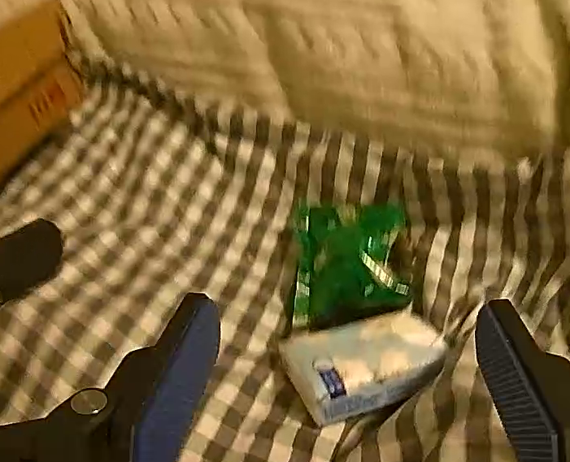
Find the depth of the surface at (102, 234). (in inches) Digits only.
11.5
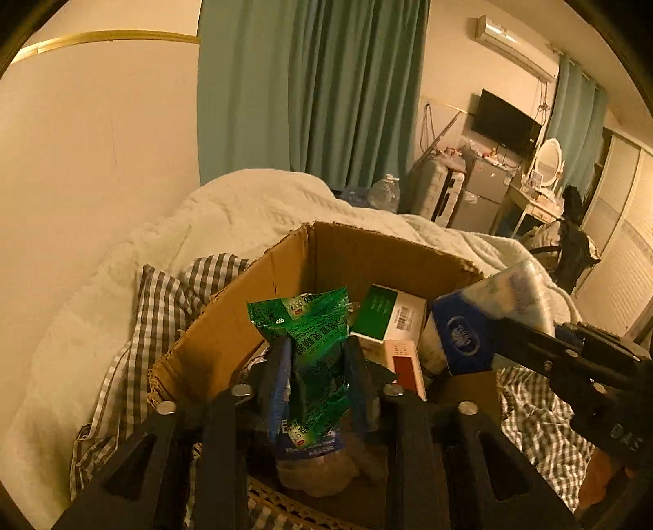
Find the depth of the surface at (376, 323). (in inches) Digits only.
10.2
